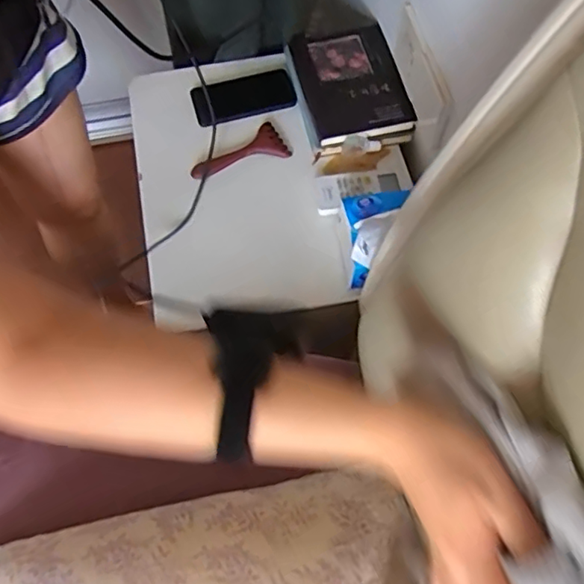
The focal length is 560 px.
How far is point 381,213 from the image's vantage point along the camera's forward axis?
676 millimetres

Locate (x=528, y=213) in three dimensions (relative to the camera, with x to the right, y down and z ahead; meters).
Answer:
(0.138, -0.046, 0.329)

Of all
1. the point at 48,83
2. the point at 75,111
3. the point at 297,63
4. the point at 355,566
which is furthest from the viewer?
the point at 297,63

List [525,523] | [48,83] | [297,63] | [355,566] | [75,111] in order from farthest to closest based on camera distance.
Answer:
1. [297,63]
2. [75,111]
3. [48,83]
4. [355,566]
5. [525,523]

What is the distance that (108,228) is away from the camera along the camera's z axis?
942mm

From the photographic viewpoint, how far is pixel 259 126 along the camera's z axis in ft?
2.716

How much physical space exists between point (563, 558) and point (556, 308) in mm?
126

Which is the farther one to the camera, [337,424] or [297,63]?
[297,63]

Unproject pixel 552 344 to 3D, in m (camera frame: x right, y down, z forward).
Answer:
(0.143, 0.029, 0.310)

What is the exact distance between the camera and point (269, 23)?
2.810 ft

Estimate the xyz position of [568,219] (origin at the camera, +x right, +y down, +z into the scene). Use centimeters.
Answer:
(15.0, -3.9, 30.5)

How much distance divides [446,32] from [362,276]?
1.069 feet

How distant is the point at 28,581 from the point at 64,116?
20.79 inches

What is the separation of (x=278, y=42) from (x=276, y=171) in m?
0.199

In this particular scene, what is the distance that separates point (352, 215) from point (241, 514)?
0.372 meters

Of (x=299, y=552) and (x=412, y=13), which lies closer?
(x=299, y=552)

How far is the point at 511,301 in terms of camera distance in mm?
341

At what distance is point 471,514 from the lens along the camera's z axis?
297 millimetres

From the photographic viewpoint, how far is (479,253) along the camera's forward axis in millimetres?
362

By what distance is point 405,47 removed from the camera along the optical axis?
0.754 meters

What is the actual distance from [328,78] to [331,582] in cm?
68.2

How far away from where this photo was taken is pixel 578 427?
0.289 meters

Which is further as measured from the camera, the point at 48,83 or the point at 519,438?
the point at 48,83
